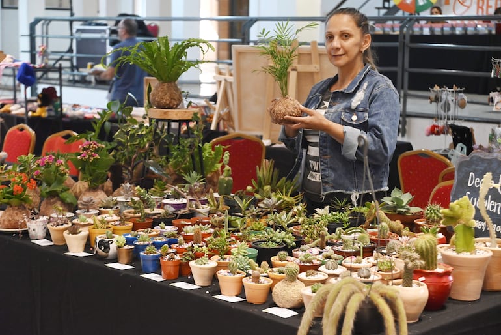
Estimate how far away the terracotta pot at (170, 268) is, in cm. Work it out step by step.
Opposite edges: (170, 259), (170, 280)
Real size ≈ 5.9 cm
Apparent size = 280 - 259 = 21 px
Focal length ≈ 720 px
Distance = focal length × real size / apparent size = 720 × 5.9 / 21 = 202.3 cm
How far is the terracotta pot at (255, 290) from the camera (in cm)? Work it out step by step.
Opposite edges: (242, 284), (272, 284)
Real size ≈ 7.5 cm
Apparent size = 272 - 242 = 30 px
Distance = focal length × real size / apparent size = 720 × 7.5 / 30 = 180.0 cm
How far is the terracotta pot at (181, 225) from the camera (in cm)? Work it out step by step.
Opposite edges: (172, 223), (194, 223)
Real size ≈ 7.9 cm
Apparent size = 194 - 172 = 22 px
Distance = focal length × real size / apparent size = 720 × 7.9 / 22 = 258.5 cm
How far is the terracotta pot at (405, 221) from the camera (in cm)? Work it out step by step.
Opposite edges: (384, 214), (421, 213)
Real size ≈ 12.4 cm
Apparent size = √((421 - 384)² + (214 - 213)²) = 37 px
Distance = focal length × real size / apparent size = 720 × 12.4 / 37 = 241.3 cm
